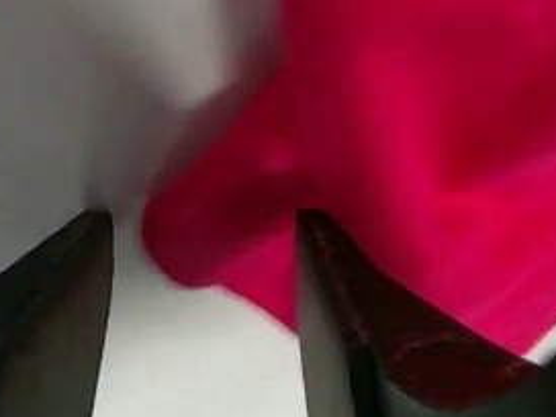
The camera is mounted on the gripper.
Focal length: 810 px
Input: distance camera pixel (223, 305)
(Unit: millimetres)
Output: It's roughly 181 mm from the lens.
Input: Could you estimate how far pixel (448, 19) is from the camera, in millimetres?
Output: The depth is 130 mm.
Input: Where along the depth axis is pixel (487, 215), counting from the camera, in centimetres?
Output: 16.1 cm, roughly.
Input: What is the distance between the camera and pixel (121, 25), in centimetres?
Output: Somewhere near 11.8 cm.
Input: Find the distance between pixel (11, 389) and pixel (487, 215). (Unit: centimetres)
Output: roughly 10.3 cm
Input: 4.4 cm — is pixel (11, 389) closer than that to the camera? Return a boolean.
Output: false
